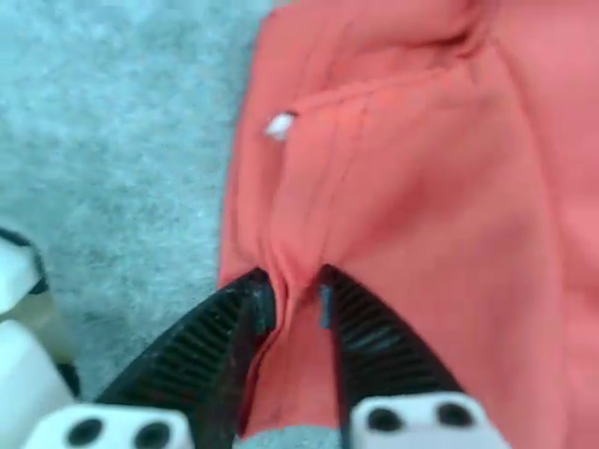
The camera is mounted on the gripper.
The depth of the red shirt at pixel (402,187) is eleven centimetres.
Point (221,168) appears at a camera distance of ten centimetres.
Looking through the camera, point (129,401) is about eight centimetres away.
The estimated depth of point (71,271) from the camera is eleven centimetres.
